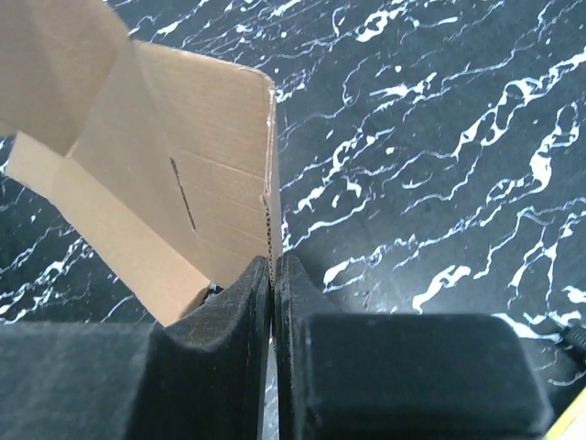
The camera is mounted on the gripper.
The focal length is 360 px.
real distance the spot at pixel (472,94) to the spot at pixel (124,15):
0.446 m
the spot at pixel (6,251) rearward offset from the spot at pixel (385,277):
0.100 m
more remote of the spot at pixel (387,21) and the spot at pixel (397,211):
the spot at pixel (387,21)
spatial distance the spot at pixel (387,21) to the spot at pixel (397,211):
0.210 m
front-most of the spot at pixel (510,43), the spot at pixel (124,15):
the spot at pixel (510,43)
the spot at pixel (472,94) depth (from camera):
0.325 m
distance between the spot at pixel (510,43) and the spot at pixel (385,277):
0.250 m
